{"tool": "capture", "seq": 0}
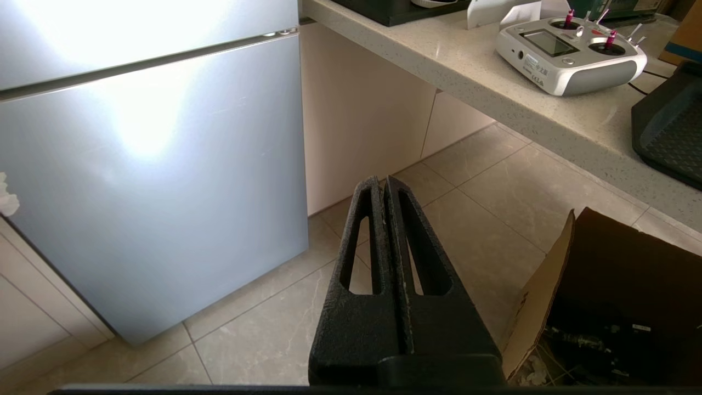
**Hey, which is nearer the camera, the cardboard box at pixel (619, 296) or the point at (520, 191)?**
the cardboard box at pixel (619, 296)

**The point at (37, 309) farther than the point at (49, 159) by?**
0.24m

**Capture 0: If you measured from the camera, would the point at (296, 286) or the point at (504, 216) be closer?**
the point at (296, 286)

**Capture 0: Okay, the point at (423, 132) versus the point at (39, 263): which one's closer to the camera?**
the point at (39, 263)

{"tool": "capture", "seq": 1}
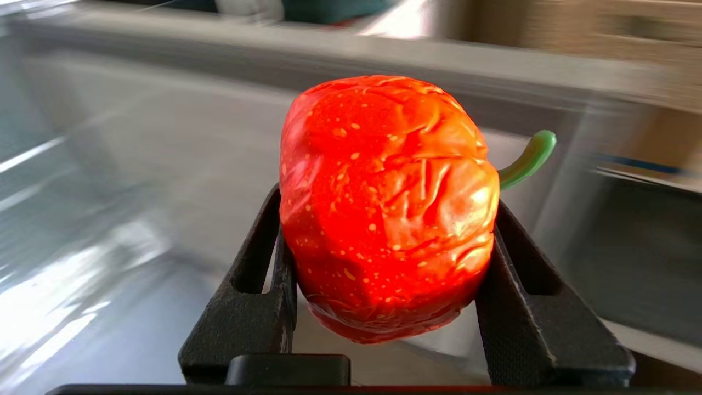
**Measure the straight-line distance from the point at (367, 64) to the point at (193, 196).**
0.31m

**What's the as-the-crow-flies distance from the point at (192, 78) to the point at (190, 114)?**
0.04m

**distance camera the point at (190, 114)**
0.36m

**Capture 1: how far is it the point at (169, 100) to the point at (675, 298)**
0.67m

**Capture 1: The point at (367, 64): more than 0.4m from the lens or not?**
no

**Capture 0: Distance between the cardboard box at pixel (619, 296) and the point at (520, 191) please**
0.68m

